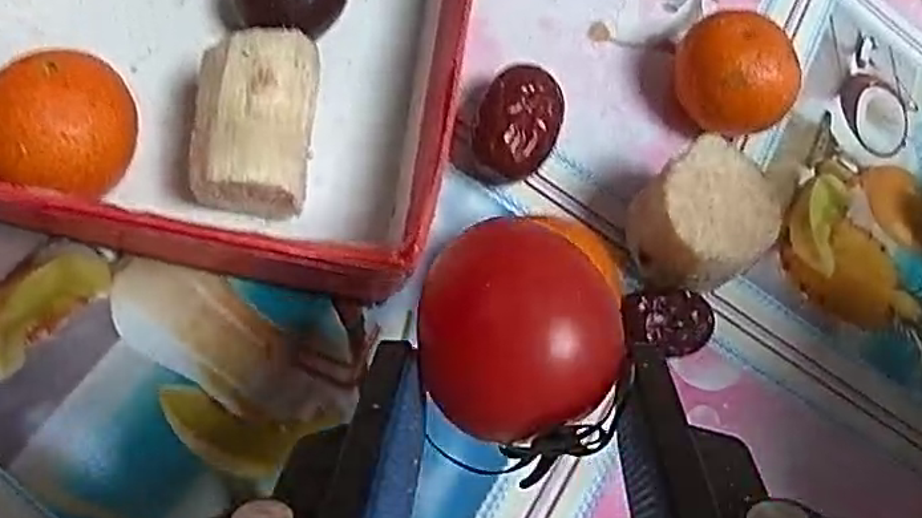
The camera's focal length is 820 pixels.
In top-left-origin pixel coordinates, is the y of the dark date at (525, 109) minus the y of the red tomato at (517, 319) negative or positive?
negative
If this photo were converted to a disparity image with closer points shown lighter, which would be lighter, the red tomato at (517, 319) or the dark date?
the red tomato
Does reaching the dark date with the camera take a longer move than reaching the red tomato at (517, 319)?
yes
